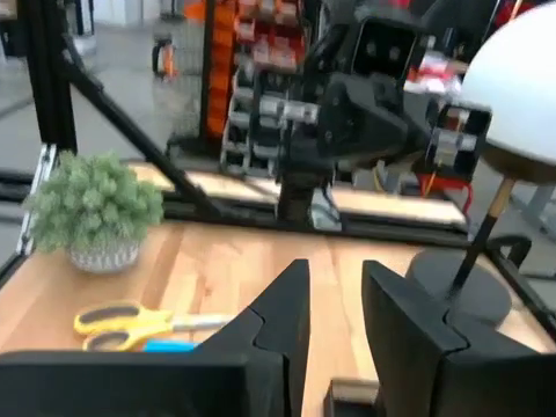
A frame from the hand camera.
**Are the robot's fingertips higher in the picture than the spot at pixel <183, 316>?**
Yes.

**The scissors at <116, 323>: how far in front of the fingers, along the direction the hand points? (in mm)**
I'd say 245 millimetres.

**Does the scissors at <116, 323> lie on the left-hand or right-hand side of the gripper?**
Going by the photo, left.

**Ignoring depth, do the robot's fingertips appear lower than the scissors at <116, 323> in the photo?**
No.

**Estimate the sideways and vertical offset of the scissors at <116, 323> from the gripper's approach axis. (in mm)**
The gripper should go 211 millimetres to the left and 206 millimetres down.

